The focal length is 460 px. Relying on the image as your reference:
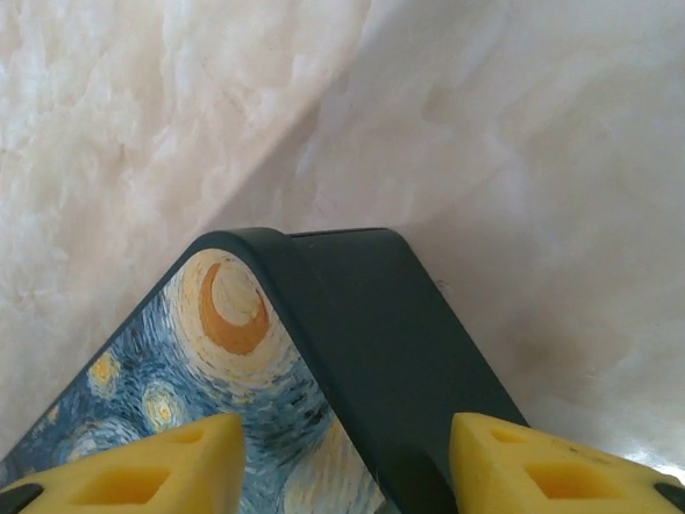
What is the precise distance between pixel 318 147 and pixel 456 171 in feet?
0.18

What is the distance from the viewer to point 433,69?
14.5cm

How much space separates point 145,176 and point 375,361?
17.6cm

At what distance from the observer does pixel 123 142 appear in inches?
9.11

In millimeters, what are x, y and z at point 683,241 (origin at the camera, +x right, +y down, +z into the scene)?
(87, -4, 115)

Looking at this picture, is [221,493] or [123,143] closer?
[221,493]

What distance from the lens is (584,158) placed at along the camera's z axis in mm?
125

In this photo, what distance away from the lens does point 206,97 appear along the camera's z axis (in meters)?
0.20

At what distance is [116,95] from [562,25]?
0.671 feet

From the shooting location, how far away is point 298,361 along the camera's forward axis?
0.282 ft

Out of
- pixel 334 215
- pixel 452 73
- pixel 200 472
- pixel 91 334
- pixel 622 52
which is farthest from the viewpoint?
pixel 91 334

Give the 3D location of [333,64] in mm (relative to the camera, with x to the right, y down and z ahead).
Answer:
(-3, -69, 164)

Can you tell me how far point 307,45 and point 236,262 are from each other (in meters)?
0.11

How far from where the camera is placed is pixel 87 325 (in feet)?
0.87

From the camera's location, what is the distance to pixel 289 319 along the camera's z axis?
3.43 inches

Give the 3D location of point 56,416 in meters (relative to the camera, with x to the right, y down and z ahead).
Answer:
(-0.088, 0.049, 0.139)

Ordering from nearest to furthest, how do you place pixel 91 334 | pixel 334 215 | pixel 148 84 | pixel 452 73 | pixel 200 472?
pixel 200 472 → pixel 452 73 → pixel 334 215 → pixel 148 84 → pixel 91 334

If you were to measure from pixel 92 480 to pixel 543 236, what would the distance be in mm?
122

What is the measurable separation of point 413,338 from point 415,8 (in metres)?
0.10

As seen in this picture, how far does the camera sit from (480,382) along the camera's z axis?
12.8 centimetres

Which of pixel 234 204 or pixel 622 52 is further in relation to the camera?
pixel 234 204

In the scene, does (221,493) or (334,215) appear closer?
(221,493)

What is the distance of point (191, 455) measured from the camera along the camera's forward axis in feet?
0.24
